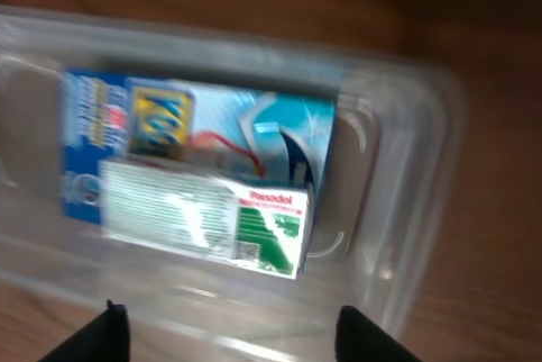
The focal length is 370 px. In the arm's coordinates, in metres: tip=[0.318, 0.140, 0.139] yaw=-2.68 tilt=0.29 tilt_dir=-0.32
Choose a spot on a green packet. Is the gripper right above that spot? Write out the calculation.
Green packet: pixel (180, 209)
Going straight down, the gripper lands at: (273, 226)
Offset right in the image ~ -0.050 m
Offset up in the image ~ 0.007 m
Image right, in the arm's axes = (cos(yaw), sin(yaw)) = (cos(-2.68), sin(-2.68)) = (-0.895, -0.445)
Image up, in the arm's axes = (-sin(yaw), cos(yaw)) = (0.445, -0.895)
Move = offset right * image right + offset up * image up = -0.050 * (-0.895, -0.445) + 0.007 * (0.445, -0.895) = (0.048, 0.016) m
Target = tip + move = (0.318, 0.140) + (0.048, 0.016) = (0.366, 0.156) m
Distance to move = sqrt(0.048**2 + 0.016**2) = 0.051 m
Lined up (within 0.02 m)? 0.051 >= 0.02, so no
